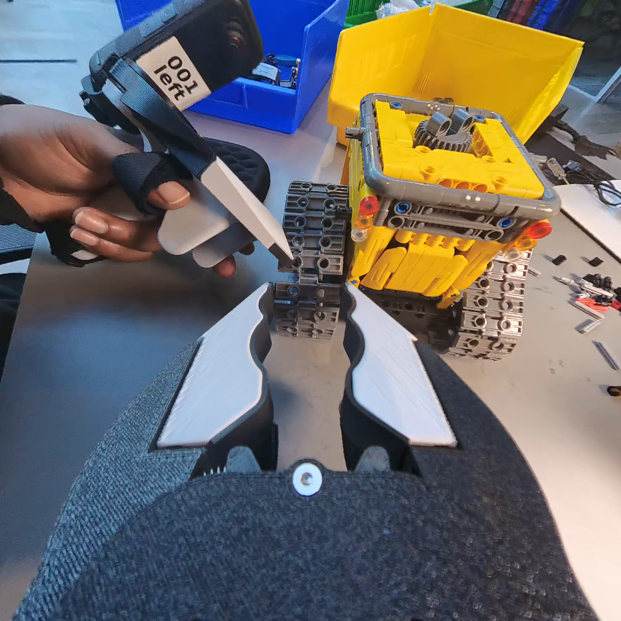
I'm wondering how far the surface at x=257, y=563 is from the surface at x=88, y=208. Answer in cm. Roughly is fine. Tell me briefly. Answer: A string stretched from the surface at x=88, y=208 to the surface at x=257, y=563 would measure 20 cm.
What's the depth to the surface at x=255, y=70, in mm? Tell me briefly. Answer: The depth of the surface at x=255, y=70 is 382 mm.
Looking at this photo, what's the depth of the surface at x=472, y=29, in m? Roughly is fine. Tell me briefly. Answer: The range from the camera to the surface at x=472, y=29 is 0.39 m.
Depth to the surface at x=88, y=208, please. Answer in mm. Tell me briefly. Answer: In camera coordinates, the surface at x=88, y=208 has a depth of 160 mm.
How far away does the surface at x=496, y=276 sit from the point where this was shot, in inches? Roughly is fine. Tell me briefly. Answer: The surface at x=496, y=276 lies at roughly 7 in from the camera.
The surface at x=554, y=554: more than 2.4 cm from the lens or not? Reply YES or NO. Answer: YES
